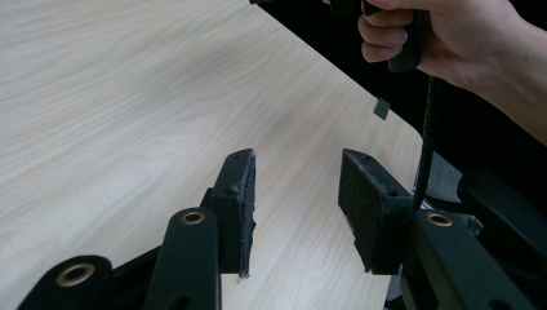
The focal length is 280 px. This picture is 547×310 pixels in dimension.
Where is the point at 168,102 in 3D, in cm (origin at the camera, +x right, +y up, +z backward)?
(-10.5, 5.2, -27.9)

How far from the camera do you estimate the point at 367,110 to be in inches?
16.36

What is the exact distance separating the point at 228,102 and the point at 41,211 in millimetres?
190

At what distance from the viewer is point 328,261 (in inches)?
10.01

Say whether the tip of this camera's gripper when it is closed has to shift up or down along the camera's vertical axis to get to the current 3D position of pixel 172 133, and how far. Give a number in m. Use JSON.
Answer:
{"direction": "up", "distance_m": 0.027}

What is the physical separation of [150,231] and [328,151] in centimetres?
21.0

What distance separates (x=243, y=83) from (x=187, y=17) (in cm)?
12.2

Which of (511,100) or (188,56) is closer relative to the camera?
(511,100)

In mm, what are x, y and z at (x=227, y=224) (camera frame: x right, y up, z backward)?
(-11, -17, -69)

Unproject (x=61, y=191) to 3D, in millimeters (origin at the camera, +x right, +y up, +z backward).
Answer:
(-152, -26, -198)

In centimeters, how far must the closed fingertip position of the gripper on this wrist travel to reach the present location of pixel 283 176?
17.4

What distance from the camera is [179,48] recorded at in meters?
0.327

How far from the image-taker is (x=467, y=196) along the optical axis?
13.46 inches

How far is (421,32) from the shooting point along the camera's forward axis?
22.9 centimetres

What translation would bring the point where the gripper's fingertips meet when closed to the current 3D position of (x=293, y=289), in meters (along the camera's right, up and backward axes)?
(0.006, -0.102, -0.114)

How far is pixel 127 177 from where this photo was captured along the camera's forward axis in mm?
222

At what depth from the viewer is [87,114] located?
0.238 m

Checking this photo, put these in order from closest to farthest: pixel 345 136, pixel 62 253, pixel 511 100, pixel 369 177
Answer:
pixel 369 177 → pixel 62 253 → pixel 511 100 → pixel 345 136

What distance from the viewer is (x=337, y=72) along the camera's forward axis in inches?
17.26

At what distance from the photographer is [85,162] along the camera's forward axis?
0.216 m

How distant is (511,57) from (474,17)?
4.5 centimetres

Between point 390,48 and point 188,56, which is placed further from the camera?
point 188,56

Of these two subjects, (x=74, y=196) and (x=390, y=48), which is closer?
(x=74, y=196)

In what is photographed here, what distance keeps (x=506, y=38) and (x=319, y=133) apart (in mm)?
193

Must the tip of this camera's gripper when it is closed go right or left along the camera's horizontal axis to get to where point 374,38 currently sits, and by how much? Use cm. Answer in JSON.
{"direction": "right", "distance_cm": 7.2}

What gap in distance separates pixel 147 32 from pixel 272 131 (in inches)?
7.23

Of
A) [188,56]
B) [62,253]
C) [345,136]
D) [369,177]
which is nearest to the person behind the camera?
[369,177]
